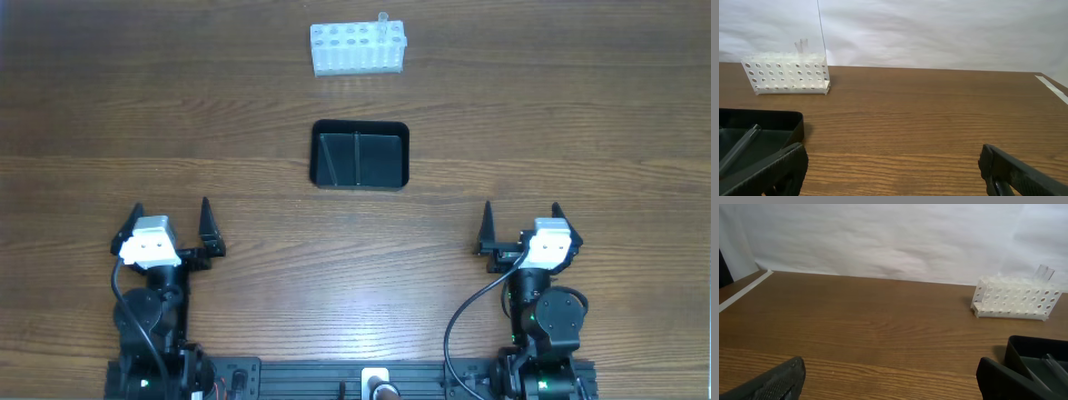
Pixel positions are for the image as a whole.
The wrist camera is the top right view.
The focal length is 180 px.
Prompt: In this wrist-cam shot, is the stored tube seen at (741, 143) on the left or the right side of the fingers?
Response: That's left.

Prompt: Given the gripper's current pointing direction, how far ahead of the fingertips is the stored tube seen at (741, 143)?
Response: Roughly 15.6 cm.

